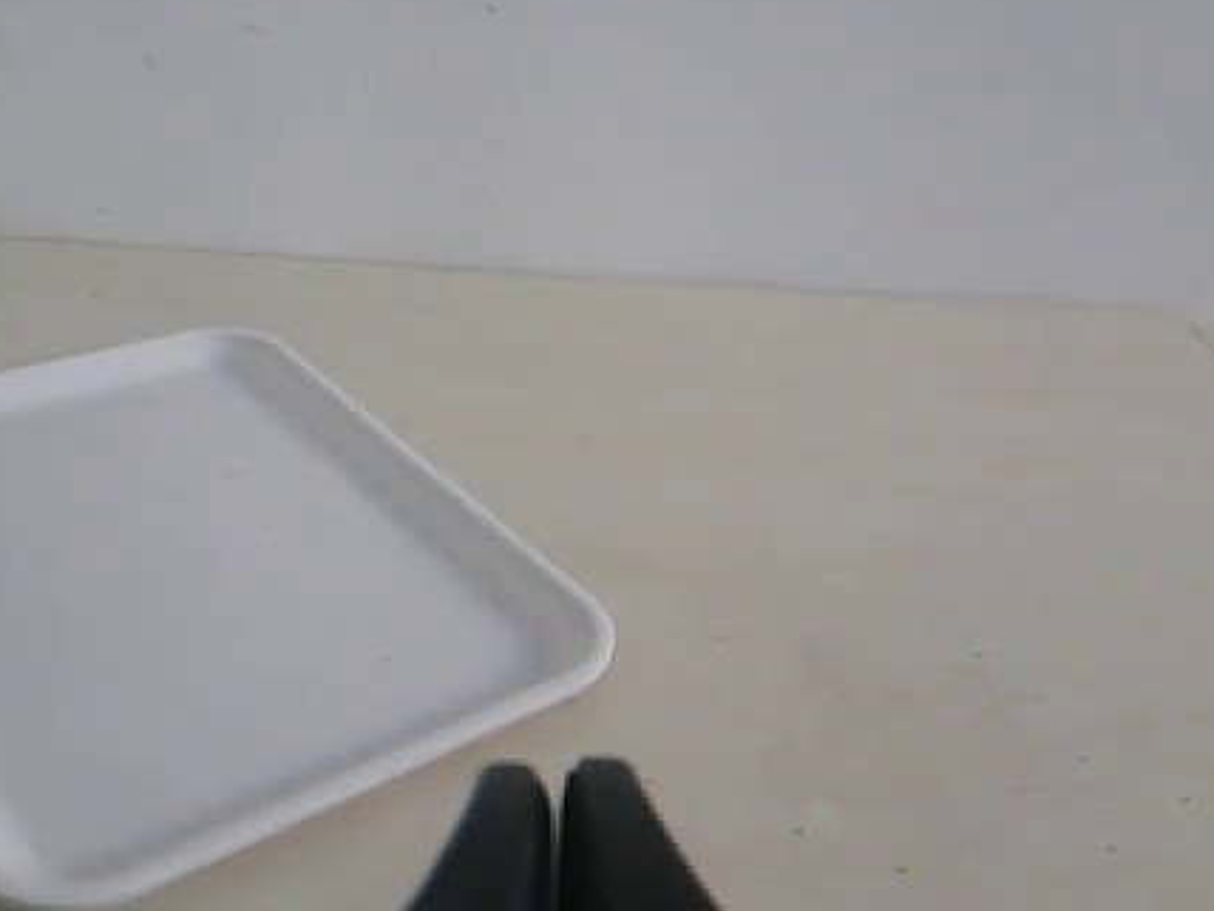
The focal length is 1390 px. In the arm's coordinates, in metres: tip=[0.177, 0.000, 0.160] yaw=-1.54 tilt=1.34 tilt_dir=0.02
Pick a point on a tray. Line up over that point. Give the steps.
Tray: at (180, 594)
Where the gripper would land: below the image
Error right in the image ≈ -0.109 m
Error up in the image ≈ 0.272 m
Image right, in the arm's axes = (cos(yaw), sin(yaw)) = (cos(-1.54), sin(-1.54)) = (0.031, -1.000)
Image up, in the arm's axes = (-sin(yaw), cos(yaw)) = (1.000, 0.031)
Move = error right * image right + error up * image up = -0.109 * (0.031, -1.000) + 0.272 * (1.000, 0.031) = (0.269, 0.117) m
New position = tip + move = (0.177, 0.000) + (0.269, 0.117) = (0.446, 0.117) m
Distance to move = sqrt(0.269^2 + 0.117^2) = 0.293 m
Lined up before moving (within 0.02 m)? 0.293 >= 0.02, so no
